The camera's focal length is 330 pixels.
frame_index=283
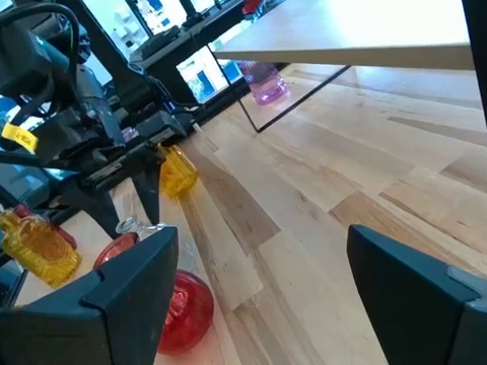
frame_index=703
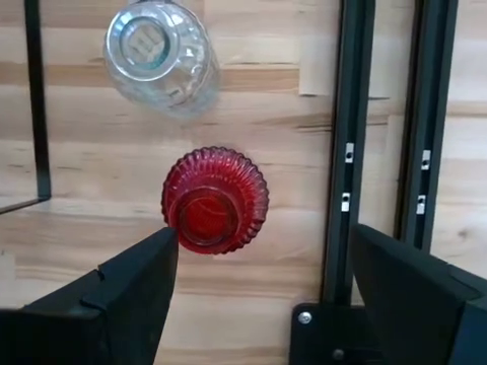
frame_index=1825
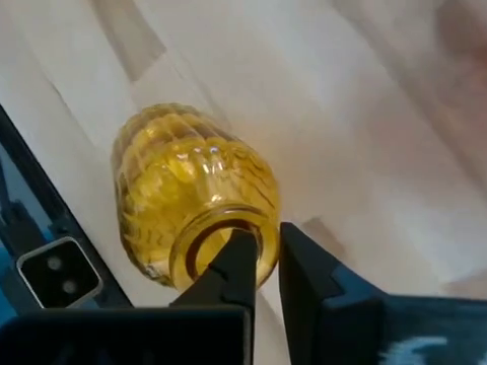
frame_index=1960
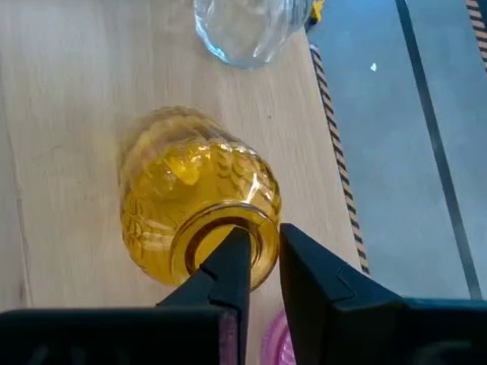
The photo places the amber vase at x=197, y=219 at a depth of ten centimetres.
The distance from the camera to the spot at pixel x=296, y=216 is twenty-two centimetres.
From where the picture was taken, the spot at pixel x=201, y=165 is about eleven centimetres away.
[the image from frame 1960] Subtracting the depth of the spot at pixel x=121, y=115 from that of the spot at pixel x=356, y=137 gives one hundred twenty-nine centimetres.
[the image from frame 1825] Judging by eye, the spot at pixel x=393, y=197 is seventeen centimetres from the camera.
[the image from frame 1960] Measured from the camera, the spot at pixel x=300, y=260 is eight centimetres away.
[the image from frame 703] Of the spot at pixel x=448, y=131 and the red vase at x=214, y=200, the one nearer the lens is the red vase at x=214, y=200.
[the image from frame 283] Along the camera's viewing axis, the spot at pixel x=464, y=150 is twenty-nine centimetres out.
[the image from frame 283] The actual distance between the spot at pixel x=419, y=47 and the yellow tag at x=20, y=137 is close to thirty-two centimetres.
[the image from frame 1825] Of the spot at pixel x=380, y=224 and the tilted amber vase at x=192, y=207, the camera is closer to the tilted amber vase at x=192, y=207.
